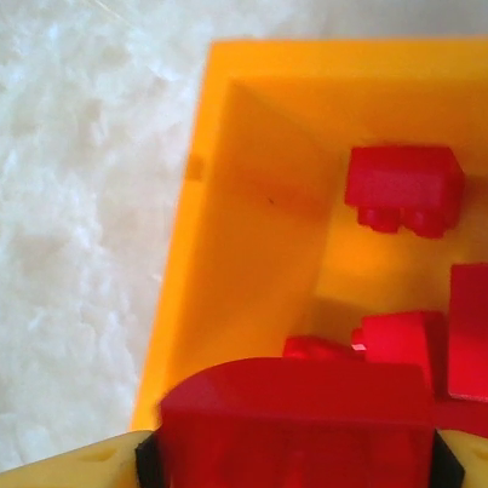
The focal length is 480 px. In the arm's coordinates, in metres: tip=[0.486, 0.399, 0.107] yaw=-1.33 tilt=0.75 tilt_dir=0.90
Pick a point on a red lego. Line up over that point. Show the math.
Red lego: at (292, 414)
Spot straight below the gripper: (295, 453)
Offset right in the image ~ 0.006 m
Offset up in the image ~ 0.010 m
Image right, in the arm's axes = (cos(yaw), sin(yaw)) = (cos(-1.33), sin(-1.33)) = (0.238, -0.971)
Image up, in the arm's axes = (-sin(yaw), cos(yaw)) = (0.971, 0.238)
Move = offset right * image right + offset up * image up = 0.006 * (0.238, -0.971) + 0.010 * (0.971, 0.238) = (0.011, -0.003) m
Target = tip + move = (0.486, 0.399) + (0.011, -0.003) = (0.497, 0.396) m
Distance to move = sqrt(0.011**2 + (-0.003)**2) = 0.011 m
Lined up already (within 0.02 m)? 0.011 < 0.02, so yes
